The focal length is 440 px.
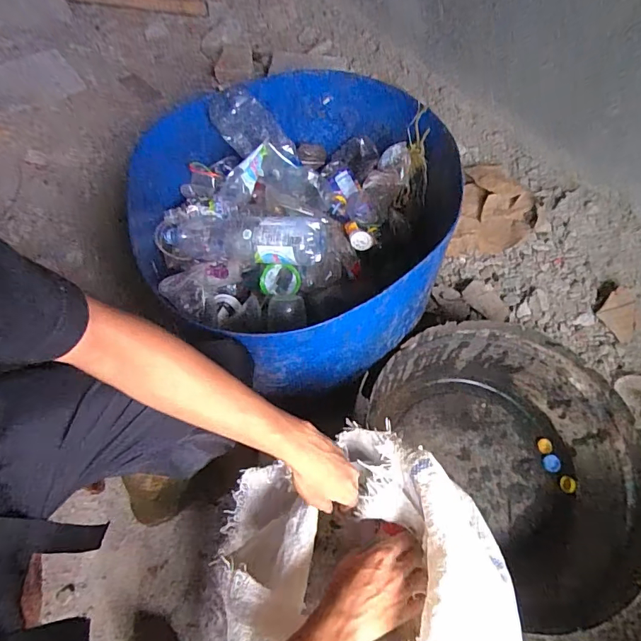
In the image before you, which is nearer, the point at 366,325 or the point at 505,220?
the point at 366,325

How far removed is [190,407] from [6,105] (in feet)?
5.150

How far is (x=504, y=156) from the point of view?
4.411 ft

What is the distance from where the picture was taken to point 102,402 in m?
0.499

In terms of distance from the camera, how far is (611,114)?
1.139 m

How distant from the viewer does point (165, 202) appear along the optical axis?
911 millimetres

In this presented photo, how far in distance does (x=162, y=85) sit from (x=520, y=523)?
5.658 ft

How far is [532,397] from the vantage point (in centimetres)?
95.0

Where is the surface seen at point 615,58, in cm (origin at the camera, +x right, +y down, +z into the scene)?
(74.4, -66.0, 108.7)

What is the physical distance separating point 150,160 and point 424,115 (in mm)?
555

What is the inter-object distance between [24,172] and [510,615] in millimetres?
1574

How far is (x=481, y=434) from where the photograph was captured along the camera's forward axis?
95.0 cm

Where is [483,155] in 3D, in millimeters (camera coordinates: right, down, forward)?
(516, -522, 1373)

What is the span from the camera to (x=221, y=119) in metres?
0.843

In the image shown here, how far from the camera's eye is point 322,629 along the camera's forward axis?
41.6 centimetres

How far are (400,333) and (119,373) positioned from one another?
50.5cm

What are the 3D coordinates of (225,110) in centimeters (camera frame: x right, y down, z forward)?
(-17.8, -39.4, 82.0)

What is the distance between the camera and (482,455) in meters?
0.923

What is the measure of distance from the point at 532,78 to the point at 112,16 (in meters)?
1.627

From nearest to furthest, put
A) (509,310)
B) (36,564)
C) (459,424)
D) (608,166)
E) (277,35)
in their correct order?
(36,564)
(459,424)
(509,310)
(608,166)
(277,35)

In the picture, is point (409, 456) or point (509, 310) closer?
point (409, 456)

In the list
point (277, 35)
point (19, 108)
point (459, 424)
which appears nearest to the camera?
point (459, 424)
